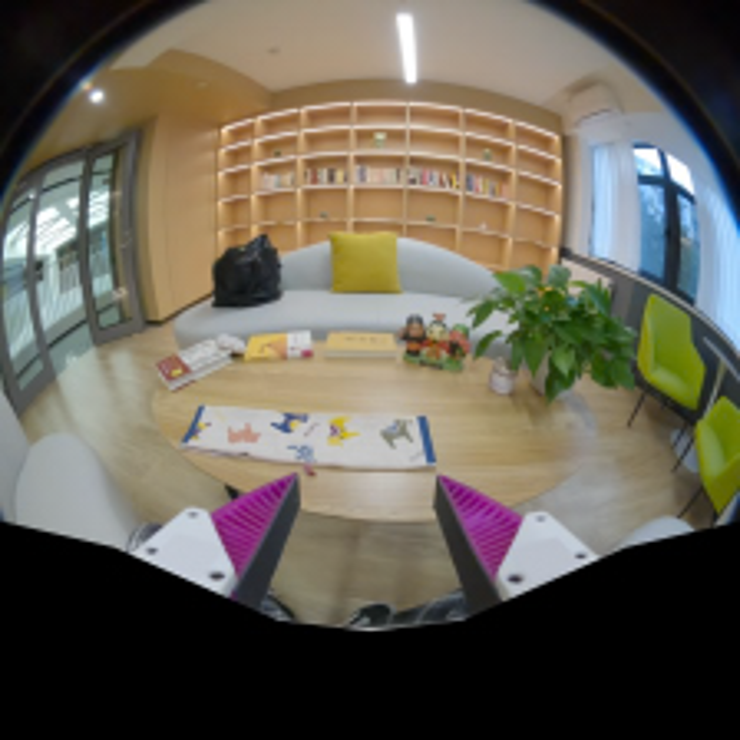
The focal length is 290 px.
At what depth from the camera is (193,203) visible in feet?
7.21

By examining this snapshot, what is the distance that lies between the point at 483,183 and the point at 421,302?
2.10 metres

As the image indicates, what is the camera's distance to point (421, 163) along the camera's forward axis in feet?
8.01

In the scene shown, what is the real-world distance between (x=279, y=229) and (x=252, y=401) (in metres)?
2.96

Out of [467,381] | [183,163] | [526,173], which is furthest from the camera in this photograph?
[526,173]

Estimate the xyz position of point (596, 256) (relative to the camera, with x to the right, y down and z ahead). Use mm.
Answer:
(2355, -1178, 2116)

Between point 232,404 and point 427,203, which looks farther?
point 427,203

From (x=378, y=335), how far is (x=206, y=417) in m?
0.57

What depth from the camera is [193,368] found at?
672 mm

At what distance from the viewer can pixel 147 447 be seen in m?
1.01

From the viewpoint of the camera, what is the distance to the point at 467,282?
5.573ft

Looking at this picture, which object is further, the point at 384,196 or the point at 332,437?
the point at 384,196

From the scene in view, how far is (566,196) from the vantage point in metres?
2.21

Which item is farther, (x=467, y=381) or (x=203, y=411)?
(x=467, y=381)

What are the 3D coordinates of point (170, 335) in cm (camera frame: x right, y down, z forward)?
(-174.4, -29.3, 205.9)

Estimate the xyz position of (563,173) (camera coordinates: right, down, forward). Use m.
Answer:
(2.145, -2.176, 2.044)

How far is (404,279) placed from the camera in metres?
1.70

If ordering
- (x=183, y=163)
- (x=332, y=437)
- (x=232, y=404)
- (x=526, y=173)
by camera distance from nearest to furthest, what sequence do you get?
1. (x=332, y=437)
2. (x=232, y=404)
3. (x=183, y=163)
4. (x=526, y=173)

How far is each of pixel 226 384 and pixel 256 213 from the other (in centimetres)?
290.5

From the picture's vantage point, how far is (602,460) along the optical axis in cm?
103.7

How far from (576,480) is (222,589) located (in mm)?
1390

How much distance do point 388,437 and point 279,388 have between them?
297 millimetres

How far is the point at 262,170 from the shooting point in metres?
2.54
